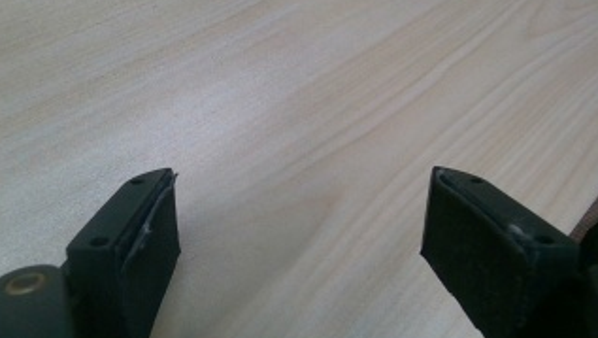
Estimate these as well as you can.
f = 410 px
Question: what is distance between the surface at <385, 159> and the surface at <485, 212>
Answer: About 7.5 cm apart.

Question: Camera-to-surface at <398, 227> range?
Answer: 14.8 cm.

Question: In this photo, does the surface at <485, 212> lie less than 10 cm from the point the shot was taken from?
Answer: Yep

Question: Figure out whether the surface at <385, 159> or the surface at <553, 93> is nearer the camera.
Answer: Pretty sure it's the surface at <385, 159>.

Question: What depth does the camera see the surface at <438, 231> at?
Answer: Close to 9.6 cm.

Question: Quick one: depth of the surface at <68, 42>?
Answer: Estimated at 12.6 cm.

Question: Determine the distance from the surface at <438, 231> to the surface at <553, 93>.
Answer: ~14.5 cm

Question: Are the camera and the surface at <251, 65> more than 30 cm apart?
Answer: Nope

